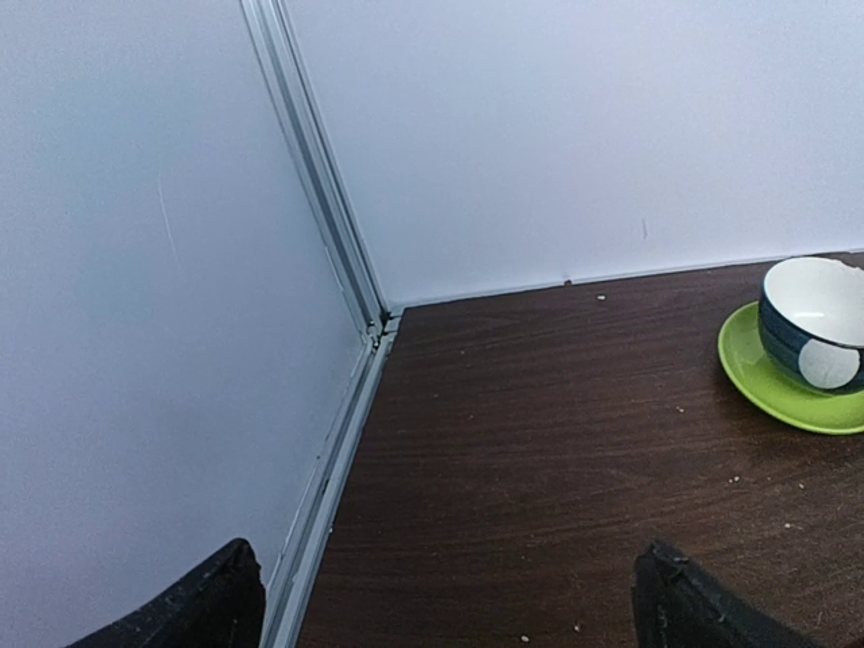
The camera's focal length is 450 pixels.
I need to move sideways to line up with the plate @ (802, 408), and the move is 9.3 inches right.
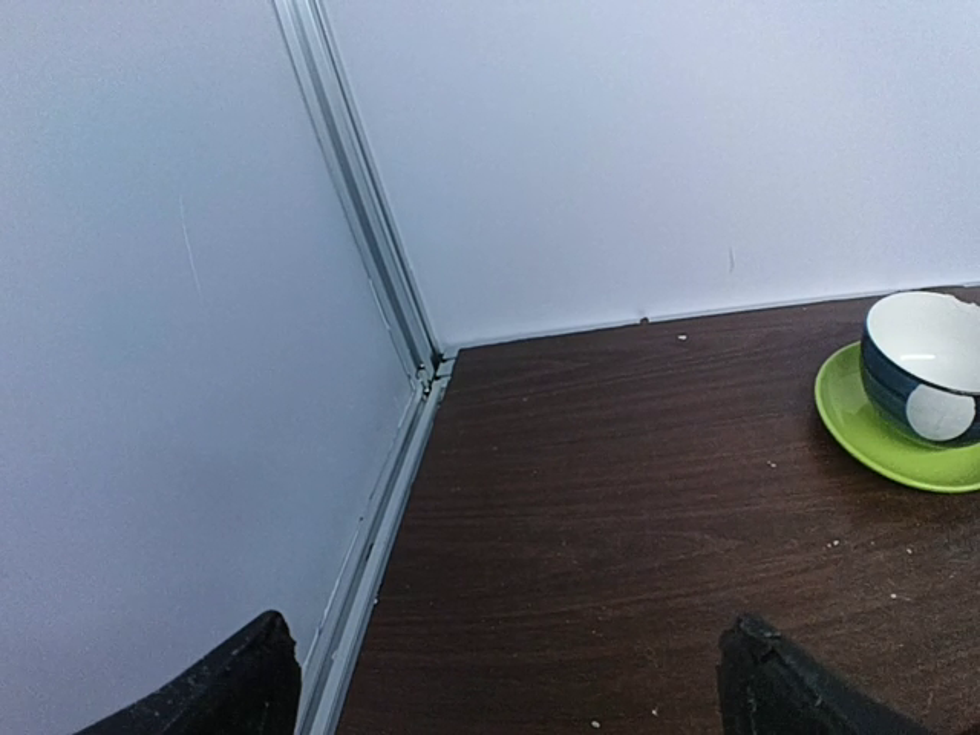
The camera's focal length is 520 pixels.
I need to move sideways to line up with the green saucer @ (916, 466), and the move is 9.3 inches right.
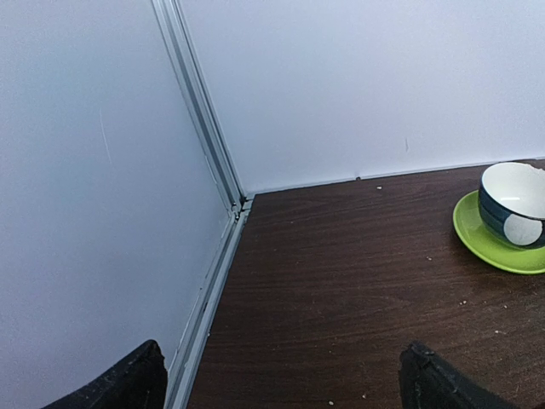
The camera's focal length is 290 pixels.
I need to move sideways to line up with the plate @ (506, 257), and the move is 9.2 inches right.
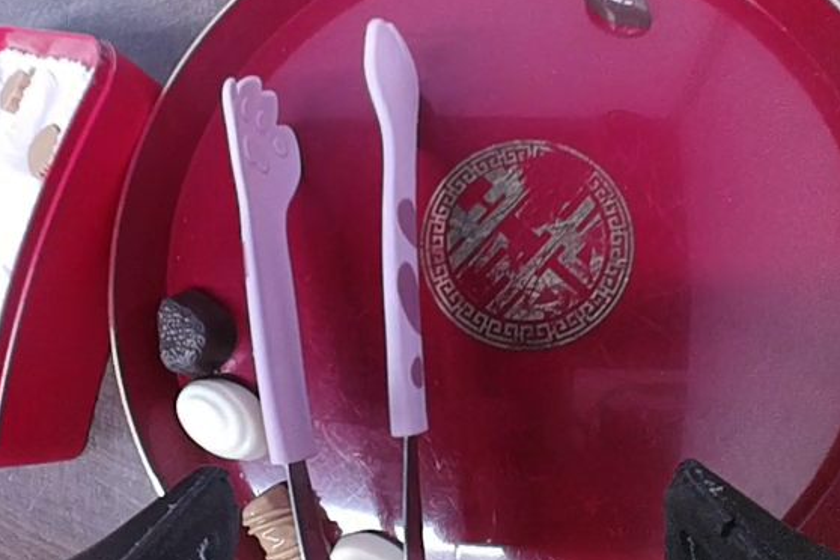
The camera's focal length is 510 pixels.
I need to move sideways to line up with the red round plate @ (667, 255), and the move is 2.8 inches right.
